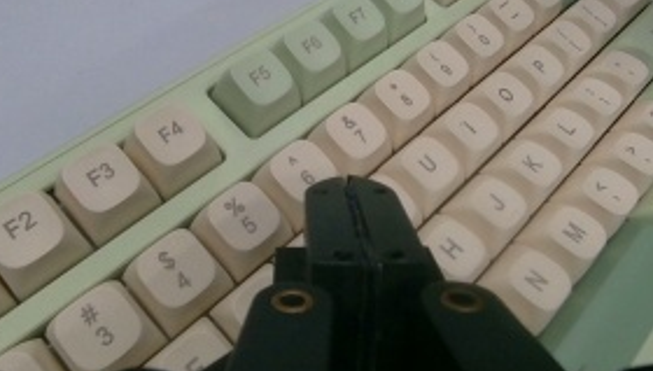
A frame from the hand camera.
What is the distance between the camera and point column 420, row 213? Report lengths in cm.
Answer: 13.0
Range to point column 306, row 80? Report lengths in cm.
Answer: 13.9
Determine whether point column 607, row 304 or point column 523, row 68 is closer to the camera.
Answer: point column 607, row 304
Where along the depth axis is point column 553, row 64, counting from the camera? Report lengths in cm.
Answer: 16.4
